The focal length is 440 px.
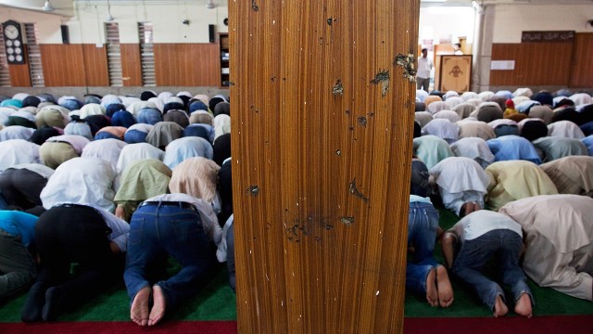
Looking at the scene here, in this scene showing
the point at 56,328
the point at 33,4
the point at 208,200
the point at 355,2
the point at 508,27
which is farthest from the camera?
the point at 508,27

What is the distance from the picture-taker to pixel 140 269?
3064mm

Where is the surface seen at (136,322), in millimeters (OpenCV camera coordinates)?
(-977, 949, 2711)

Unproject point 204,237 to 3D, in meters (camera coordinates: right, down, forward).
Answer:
(-0.67, 0.51, 3.21)

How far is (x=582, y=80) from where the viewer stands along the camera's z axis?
47.6 feet

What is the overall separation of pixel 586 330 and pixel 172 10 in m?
15.1

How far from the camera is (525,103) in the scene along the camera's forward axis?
9406 mm

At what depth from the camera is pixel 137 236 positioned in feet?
10.1

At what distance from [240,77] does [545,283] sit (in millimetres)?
3153

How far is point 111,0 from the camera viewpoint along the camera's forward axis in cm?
1455

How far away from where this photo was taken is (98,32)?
15133 millimetres

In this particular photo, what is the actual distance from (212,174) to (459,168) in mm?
2525

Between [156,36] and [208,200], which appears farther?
[156,36]

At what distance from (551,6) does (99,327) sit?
15.7m

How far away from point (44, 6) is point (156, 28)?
368 cm

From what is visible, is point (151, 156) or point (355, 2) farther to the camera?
point (151, 156)

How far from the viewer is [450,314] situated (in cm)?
287

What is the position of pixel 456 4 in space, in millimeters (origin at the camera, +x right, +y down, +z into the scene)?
(5171, -5261, 14344)

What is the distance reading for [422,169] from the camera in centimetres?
433

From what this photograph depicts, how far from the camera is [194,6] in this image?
48.8 feet

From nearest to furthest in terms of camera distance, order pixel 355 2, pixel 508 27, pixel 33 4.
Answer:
pixel 355 2 < pixel 33 4 < pixel 508 27

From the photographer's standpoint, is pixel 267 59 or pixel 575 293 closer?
pixel 267 59

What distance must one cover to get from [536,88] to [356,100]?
52.6 feet
